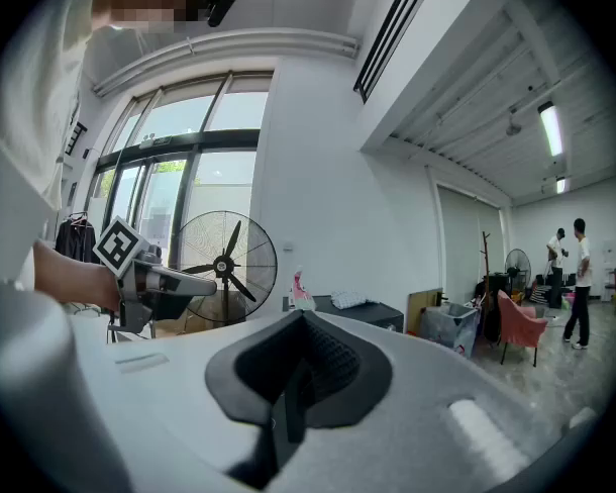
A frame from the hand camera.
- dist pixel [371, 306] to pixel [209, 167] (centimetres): 216
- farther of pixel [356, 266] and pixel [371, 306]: pixel [356, 266]
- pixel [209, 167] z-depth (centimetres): 154
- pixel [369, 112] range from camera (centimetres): 120
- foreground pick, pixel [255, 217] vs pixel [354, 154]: pixel [255, 217]
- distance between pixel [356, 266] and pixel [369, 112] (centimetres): 158
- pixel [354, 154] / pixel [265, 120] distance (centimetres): 109
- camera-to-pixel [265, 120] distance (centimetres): 137
